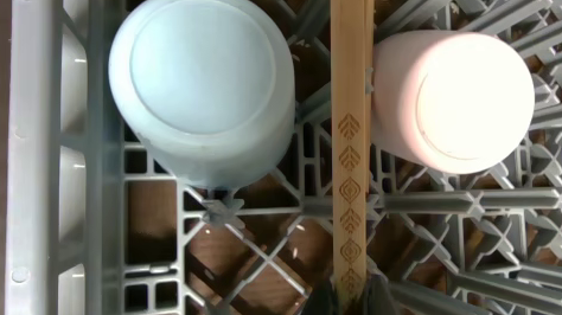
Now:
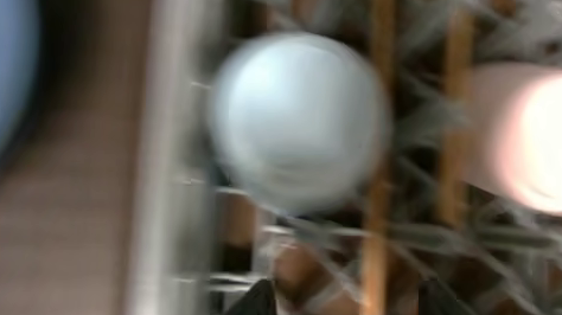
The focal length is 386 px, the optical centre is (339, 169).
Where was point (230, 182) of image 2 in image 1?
[137, 169]
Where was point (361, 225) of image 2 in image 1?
[284, 203]
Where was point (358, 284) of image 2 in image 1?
[288, 263]
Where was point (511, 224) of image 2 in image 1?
[432, 190]
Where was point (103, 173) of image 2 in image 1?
out of view
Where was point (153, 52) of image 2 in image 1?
hidden
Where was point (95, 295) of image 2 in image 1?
out of view
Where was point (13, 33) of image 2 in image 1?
out of view
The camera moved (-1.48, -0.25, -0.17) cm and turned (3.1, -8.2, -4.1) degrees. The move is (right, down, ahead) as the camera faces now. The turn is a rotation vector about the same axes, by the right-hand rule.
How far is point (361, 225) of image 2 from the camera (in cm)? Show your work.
Match in image 1: (284, 203)
Lens distortion: small
With the camera's turn undone = (284, 203) rotated by (-3.1, 8.2, 4.1) degrees = (336, 222)
Shift in x = 336 - 361 = -25 px
Pixels from centre = 336 - 339 = -3 px
Depth = (focal length · move right - pixels from centre · move ahead) / shift = (386 · (-1.48) - (-3) · (-0.17)) / (-25) = (-571.28 - 0.51) / (-25) = -571.79 / (-25) = 22.9 cm
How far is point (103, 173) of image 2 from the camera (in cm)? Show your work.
Match in image 1: out of view, so can't triangulate
Estimated depth ≈ 20.4 cm
